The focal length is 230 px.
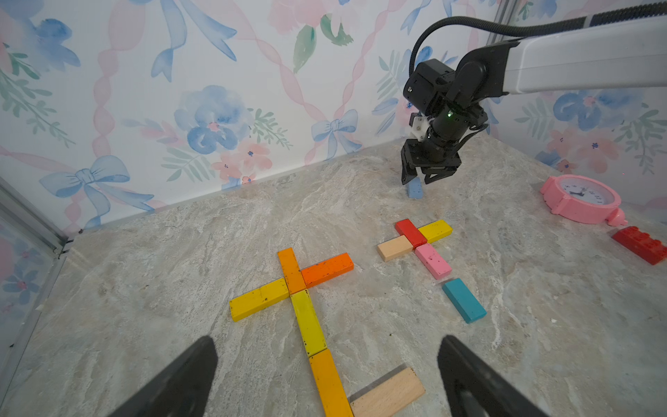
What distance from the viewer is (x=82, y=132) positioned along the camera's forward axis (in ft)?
1.441

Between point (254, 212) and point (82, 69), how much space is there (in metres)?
0.361

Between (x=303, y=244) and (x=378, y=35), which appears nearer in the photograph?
(x=303, y=244)

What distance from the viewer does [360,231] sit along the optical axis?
0.477 meters

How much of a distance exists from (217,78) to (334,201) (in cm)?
34.2

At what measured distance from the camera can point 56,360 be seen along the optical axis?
1.088ft

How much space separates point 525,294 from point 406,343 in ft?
0.708

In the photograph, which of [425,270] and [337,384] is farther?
[425,270]

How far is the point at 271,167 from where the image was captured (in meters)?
0.639

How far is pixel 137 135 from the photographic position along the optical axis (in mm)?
477

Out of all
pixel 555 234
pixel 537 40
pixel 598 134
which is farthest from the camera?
pixel 598 134

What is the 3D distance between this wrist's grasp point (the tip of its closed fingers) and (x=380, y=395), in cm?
24.8

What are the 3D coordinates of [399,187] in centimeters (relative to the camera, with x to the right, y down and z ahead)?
(17.2, -5.4, 57.0)

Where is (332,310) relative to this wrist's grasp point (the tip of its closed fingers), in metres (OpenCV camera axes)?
(0.005, 0.094, 0.270)

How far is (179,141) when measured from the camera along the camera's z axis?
0.514 meters

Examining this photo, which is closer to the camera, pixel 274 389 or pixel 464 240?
pixel 274 389

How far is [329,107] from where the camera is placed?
1.999 ft

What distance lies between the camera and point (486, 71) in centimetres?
31.0

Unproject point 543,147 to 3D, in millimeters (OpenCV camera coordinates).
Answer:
(604, -169, 655)

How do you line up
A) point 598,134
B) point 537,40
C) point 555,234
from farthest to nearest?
1. point 598,134
2. point 555,234
3. point 537,40

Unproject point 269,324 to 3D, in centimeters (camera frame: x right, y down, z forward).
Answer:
(-9.1, 16.0, 35.4)

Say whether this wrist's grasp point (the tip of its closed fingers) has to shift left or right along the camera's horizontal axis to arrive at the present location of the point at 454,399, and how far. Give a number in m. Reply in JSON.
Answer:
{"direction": "right", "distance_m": 0.045}

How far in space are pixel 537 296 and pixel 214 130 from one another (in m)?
0.682

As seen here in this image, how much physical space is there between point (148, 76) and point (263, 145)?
0.806 ft

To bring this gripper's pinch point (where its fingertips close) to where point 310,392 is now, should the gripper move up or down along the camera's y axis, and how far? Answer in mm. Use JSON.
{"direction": "down", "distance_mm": 163}

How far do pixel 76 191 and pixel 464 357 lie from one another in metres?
0.711

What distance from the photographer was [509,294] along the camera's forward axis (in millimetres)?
375
